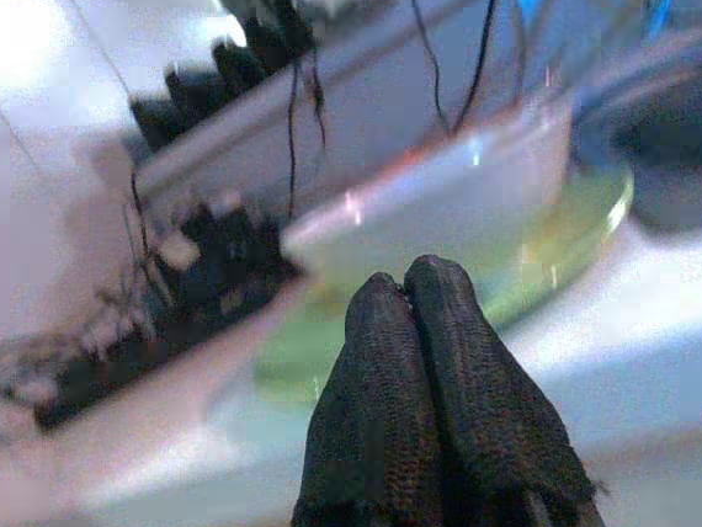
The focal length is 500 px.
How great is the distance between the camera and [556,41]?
58.4 centimetres

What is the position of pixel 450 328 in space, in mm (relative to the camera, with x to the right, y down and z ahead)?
(14, 9, 72)

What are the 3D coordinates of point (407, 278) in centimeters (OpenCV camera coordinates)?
(1.1, 0.3, 9.8)

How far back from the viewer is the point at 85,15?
3.056ft

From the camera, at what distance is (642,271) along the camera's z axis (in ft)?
0.622

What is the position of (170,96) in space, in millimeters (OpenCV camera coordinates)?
(-304, -281, 849)

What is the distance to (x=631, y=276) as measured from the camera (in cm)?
19.0

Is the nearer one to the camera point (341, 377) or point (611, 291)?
point (341, 377)

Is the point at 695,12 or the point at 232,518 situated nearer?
the point at 232,518

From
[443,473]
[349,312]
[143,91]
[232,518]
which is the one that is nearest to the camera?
[443,473]

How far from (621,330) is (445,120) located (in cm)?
50.9

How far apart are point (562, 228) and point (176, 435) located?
235 millimetres

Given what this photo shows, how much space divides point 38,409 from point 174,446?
0.319m

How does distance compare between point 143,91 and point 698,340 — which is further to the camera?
point 143,91

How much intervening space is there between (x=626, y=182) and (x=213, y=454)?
9.24 inches

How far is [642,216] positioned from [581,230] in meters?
0.030

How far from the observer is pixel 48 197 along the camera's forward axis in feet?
2.367

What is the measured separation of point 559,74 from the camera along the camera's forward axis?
23.41 inches

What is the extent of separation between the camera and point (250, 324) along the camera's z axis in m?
0.462

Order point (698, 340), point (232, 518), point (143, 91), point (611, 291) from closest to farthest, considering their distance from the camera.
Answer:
1. point (698, 340)
2. point (611, 291)
3. point (232, 518)
4. point (143, 91)

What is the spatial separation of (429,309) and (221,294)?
457 mm

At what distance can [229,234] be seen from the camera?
2.254 feet

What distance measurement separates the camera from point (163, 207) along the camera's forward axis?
84.1cm
